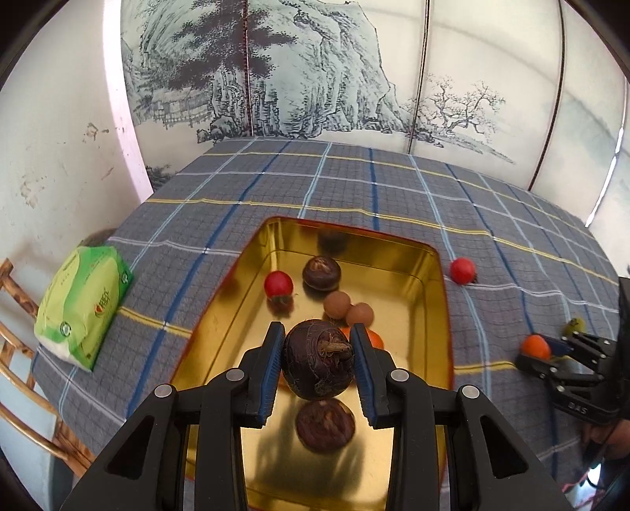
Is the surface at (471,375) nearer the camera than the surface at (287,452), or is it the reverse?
the surface at (287,452)
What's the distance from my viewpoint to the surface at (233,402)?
roughly 0.063 metres
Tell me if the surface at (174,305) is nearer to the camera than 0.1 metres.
no
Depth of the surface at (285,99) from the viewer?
roughly 0.576 metres
